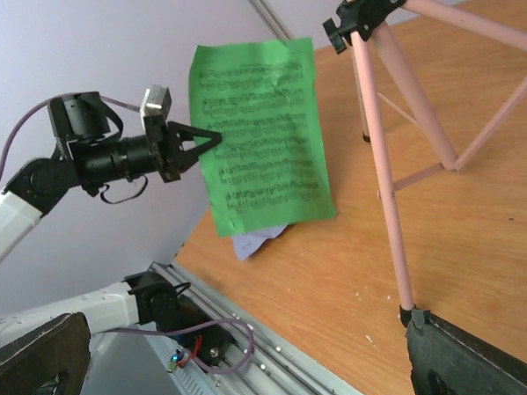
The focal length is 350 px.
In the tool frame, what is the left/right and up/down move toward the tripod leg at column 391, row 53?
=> Right: 5.1 inches / up: 2.5 inches.
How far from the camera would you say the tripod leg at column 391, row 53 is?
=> 12.3 inches.
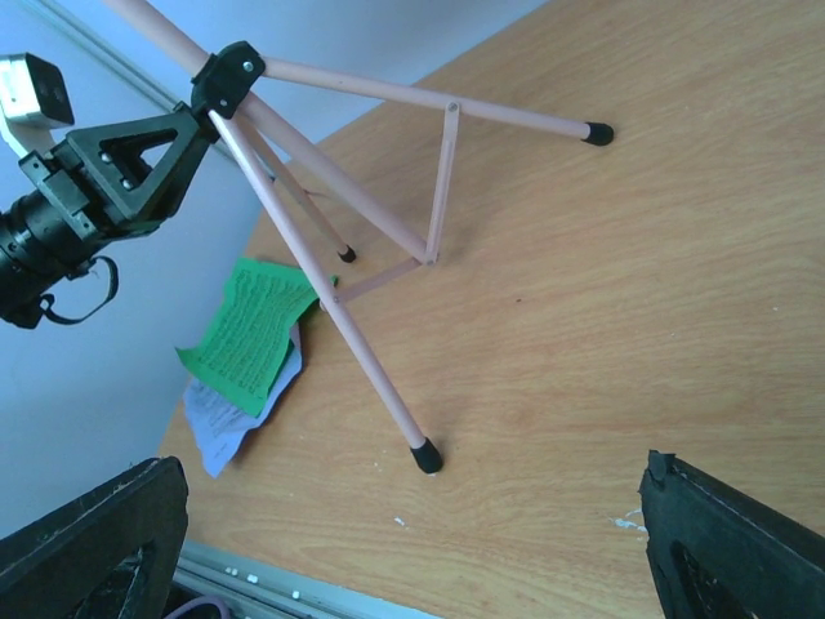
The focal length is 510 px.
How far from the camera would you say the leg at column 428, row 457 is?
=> 15.6 inches.
